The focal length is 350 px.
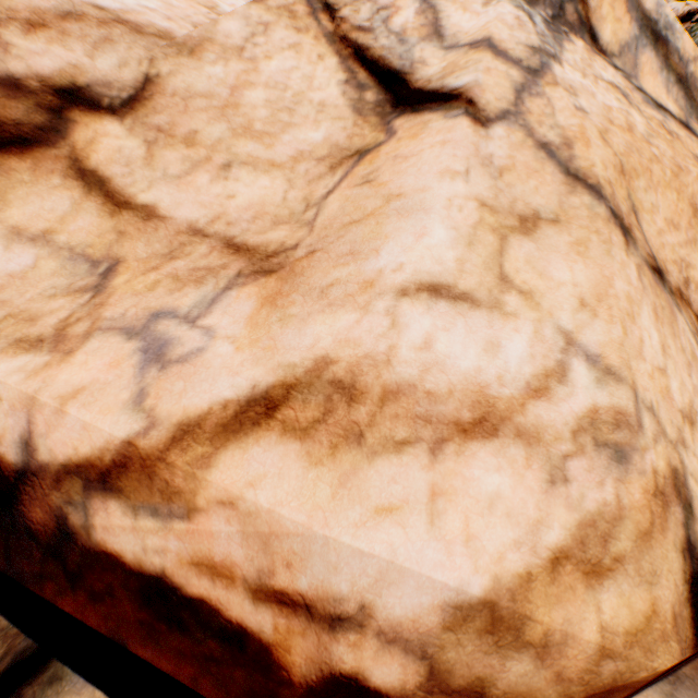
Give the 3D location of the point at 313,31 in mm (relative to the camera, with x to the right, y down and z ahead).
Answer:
(-408, -3658, 4016)

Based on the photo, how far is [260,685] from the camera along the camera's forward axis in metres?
1.93

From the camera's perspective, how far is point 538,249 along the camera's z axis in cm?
268

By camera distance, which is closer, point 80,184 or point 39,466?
point 39,466

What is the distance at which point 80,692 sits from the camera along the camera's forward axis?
11.5ft

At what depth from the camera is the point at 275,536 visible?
1.69 meters

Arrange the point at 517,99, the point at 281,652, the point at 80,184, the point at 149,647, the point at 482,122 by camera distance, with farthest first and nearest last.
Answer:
the point at 517,99, the point at 482,122, the point at 80,184, the point at 149,647, the point at 281,652

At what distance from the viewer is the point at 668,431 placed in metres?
2.43

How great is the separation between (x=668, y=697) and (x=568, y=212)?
12.5ft

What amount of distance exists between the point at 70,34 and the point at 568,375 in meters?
4.95

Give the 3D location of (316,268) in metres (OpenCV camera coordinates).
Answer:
(-0.25, -0.62, 2.71)

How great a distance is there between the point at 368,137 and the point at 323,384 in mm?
2850

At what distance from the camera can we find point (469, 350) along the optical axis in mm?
2170

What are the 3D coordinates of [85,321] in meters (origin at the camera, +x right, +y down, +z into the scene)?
(-1.85, -0.20, 2.45)

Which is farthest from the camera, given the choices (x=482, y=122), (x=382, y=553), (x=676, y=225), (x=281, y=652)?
(x=676, y=225)

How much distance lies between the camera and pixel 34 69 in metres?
2.94

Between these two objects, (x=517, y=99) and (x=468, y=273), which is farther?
(x=517, y=99)

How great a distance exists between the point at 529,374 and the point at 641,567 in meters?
1.13

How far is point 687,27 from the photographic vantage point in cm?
4828

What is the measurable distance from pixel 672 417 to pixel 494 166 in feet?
7.76

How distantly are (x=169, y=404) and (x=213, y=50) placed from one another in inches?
145

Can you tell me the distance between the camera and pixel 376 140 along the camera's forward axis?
350cm

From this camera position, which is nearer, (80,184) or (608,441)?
(608,441)
